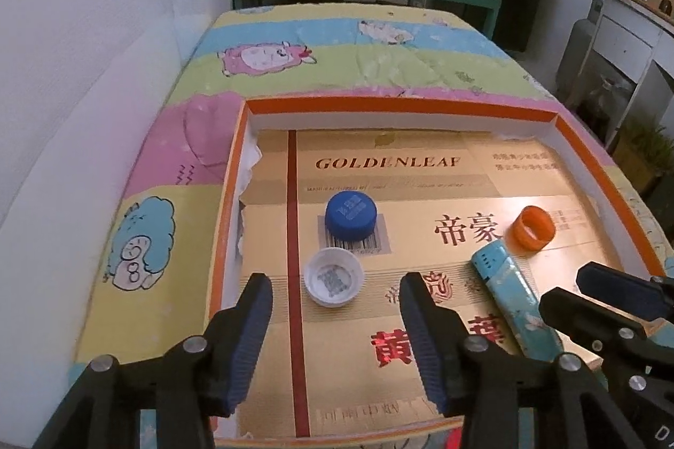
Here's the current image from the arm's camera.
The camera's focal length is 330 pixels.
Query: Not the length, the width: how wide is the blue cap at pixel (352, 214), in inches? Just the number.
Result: 1.2
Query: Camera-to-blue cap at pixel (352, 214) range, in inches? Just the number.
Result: 7.3
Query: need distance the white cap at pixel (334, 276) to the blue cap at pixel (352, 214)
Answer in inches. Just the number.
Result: 1.5
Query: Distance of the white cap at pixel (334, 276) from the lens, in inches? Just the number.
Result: 6.6
